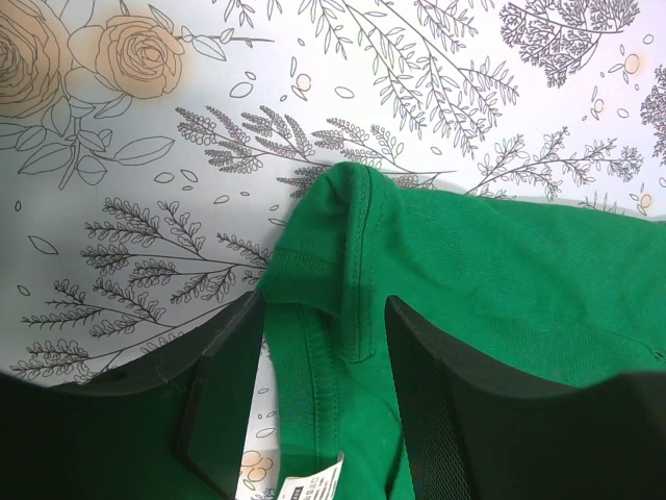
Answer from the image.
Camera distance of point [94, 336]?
Roughly 152 mm.
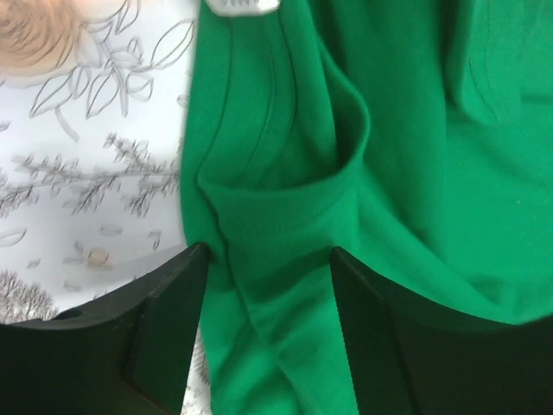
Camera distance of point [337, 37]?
Roughly 119 mm.
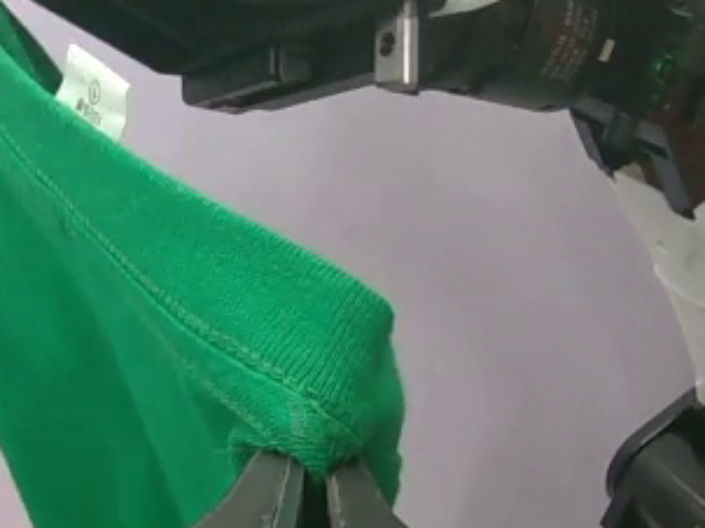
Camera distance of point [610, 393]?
Roughly 771 mm.
